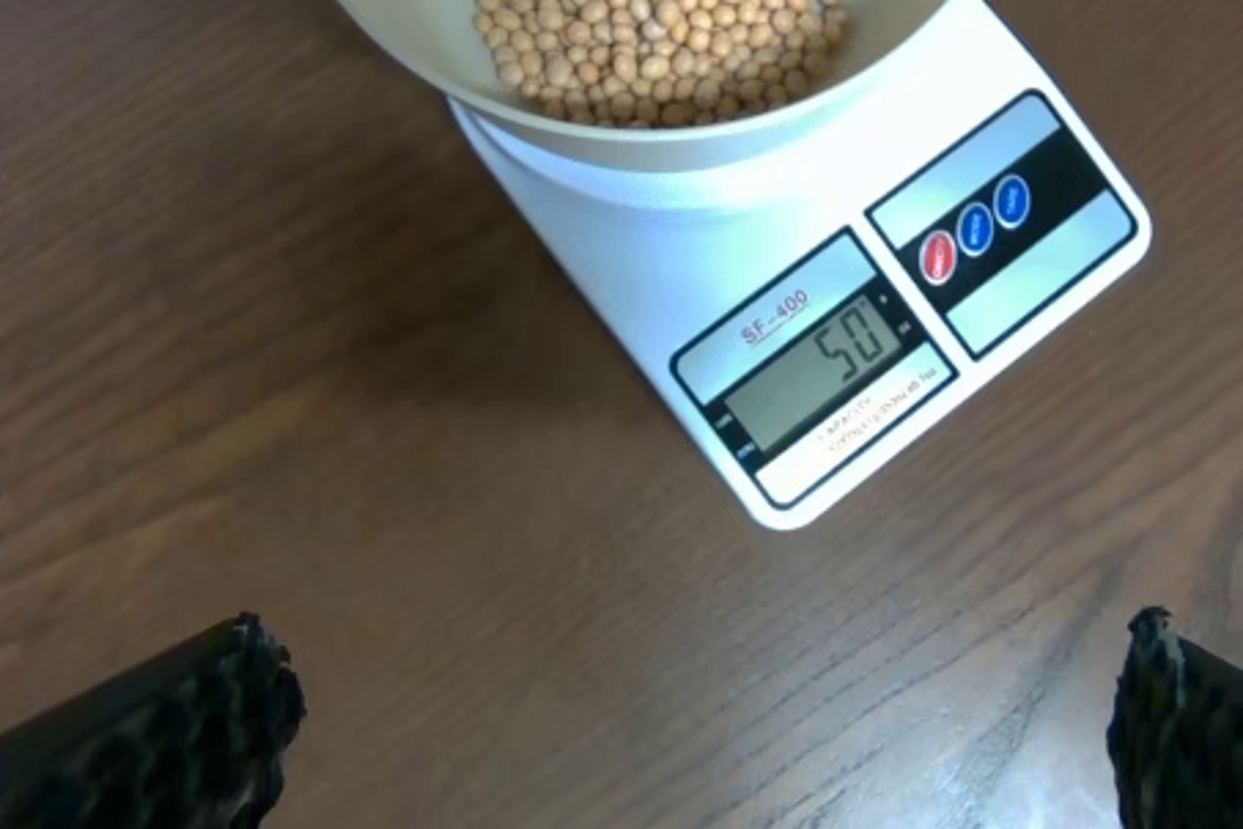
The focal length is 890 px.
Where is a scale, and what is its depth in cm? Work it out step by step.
Location: (824, 281)
Endpoints: (613, 329), (1007, 31)
Apparent size = √((1007 - 613)² + (329 - 31)²) = 494 px
Real size ≈ 15.0 cm
Depth = focal length × real size / apparent size = 890 × 15.0 / 494 = 27.0 cm
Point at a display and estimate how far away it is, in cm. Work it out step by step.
Location: (849, 344)
Endpoints: (744, 424), (884, 319)
Apparent size = √((884 - 744)² + (424 - 319)²) = 175 px
Real size ≈ 5.1 cm
Depth = focal length × real size / apparent size = 890 × 5.1 / 175 = 25.9 cm
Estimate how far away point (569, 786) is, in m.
0.25
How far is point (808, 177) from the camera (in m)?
0.26
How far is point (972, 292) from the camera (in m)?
0.26
